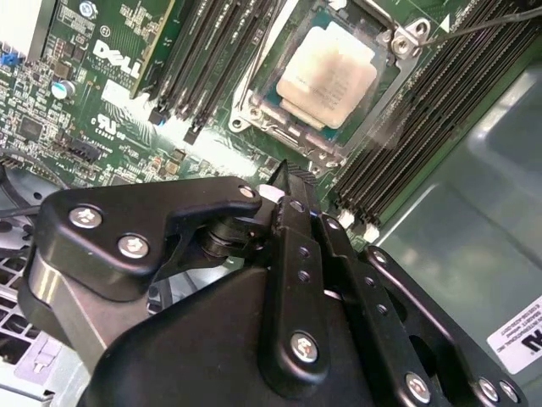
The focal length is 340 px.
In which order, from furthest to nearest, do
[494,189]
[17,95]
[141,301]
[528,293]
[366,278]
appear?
[17,95] → [494,189] → [528,293] → [366,278] → [141,301]

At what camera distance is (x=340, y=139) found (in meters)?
0.197

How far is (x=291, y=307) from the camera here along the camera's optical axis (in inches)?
2.88

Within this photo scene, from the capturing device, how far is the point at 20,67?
0.598 ft

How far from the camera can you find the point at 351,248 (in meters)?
0.120

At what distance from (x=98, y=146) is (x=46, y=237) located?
0.503 feet

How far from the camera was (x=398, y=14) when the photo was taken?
0.562 ft

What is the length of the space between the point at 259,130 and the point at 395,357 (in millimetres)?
152

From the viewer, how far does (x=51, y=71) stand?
0.183 m

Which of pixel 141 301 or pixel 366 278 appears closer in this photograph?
pixel 141 301

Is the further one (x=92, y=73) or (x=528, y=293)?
(x=92, y=73)

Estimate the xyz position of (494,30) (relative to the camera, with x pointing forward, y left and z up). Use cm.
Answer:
(17.4, -11.8, 9.0)

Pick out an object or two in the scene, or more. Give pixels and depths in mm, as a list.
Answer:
- cpu [326,76]: 178 mm

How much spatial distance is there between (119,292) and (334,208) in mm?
160

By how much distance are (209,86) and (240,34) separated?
0.032 metres

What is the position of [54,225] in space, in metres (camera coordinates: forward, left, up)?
(0.067, 0.043, -0.005)

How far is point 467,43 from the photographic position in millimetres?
177

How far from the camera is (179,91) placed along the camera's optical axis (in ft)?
0.607
